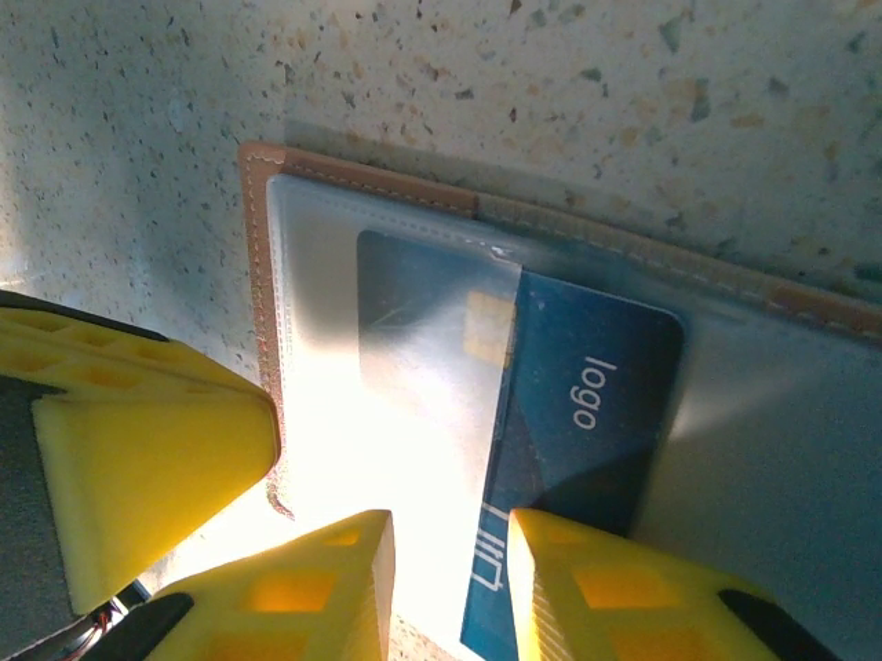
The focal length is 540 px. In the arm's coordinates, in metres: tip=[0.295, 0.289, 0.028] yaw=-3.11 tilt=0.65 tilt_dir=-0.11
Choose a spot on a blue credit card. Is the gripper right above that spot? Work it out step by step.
Blue credit card: pixel (593, 371)
Going straight down, the gripper lands at: (477, 511)
Error right in the image ≈ 0.020 m
Error up in the image ≈ 0.034 m
Image right, in the arm's axes = (cos(yaw), sin(yaw)) = (cos(-3.11), sin(-3.11)) = (-1.000, -0.032)
Image up, in the arm's axes = (-sin(yaw), cos(yaw)) = (0.032, -1.000)
Move = error right × image right + error up × image up = 0.020 × (-1.000, -0.032) + 0.034 × (0.032, -1.000) = (-0.019, -0.035) m
Goal = tip + move = (0.295, 0.289) + (-0.019, -0.035) = (0.276, 0.254) m
Distance to move = √((-0.019)² + (-0.035)²) = 0.040 m
Lined up (within 0.02 m)? 0.040 ≥ 0.02, so no
